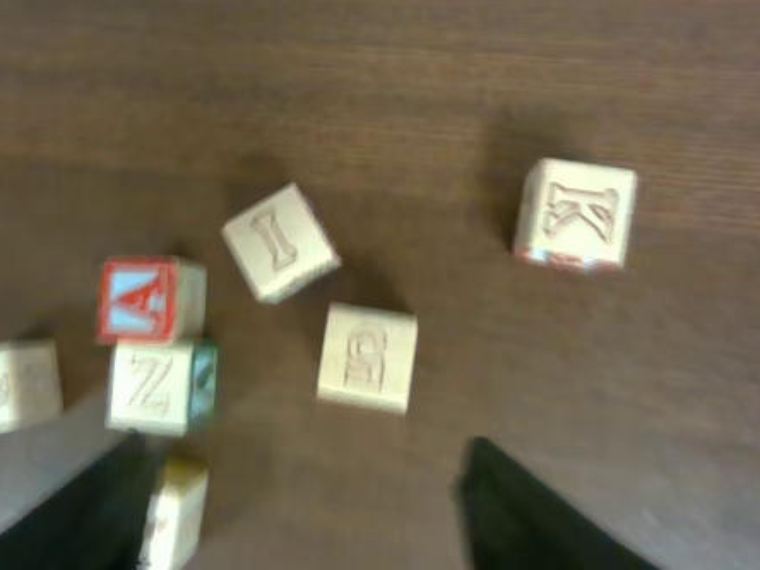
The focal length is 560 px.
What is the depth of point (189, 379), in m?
0.198
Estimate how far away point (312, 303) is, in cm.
22.4
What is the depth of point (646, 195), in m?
0.206
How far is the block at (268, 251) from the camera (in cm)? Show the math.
True span ≈ 3.2 cm
Edge pixels: (241, 268), (319, 222)
Span in pixels = √((319 − 241)² + (268 − 222)²) = 91 px
Distance from the camera = focal length × true span / span in pixels = 560 × 3.2 / 91 = 19.7 cm
